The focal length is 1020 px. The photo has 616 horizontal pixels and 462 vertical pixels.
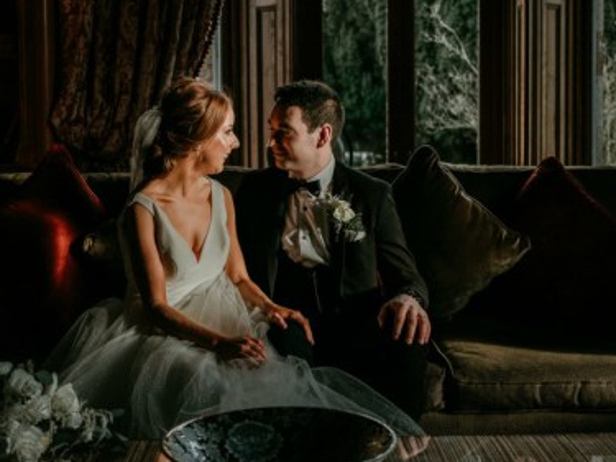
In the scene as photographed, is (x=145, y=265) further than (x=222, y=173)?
No

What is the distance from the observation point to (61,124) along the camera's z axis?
4613 mm

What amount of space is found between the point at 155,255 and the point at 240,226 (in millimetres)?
459

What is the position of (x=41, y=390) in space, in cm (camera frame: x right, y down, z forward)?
(-47, 28, 177)

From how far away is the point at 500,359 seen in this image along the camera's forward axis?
2.72 meters

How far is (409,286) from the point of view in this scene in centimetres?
289

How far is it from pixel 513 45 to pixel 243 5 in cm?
145

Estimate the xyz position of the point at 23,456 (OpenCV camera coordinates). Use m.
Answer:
(-0.48, 0.38, 1.69)

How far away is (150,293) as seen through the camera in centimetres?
253

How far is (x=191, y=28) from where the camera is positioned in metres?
4.67

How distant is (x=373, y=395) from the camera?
2252 mm

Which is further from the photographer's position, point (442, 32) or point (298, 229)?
point (442, 32)

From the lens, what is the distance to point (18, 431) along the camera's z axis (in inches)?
66.7

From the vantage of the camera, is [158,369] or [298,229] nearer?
[158,369]

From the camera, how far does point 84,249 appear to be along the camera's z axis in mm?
2929

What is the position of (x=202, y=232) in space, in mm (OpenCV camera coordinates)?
(-287, 5, 2766)

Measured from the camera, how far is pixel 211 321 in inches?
104

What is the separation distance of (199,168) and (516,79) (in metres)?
3.12

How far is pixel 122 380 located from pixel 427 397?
0.81m

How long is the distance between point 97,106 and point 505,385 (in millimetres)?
2646

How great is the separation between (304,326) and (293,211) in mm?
464

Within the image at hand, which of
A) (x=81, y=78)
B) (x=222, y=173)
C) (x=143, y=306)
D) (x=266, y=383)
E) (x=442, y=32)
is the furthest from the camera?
(x=442, y=32)

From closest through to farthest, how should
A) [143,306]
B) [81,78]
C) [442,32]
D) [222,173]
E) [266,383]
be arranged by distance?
1. [266,383]
2. [143,306]
3. [222,173]
4. [81,78]
5. [442,32]
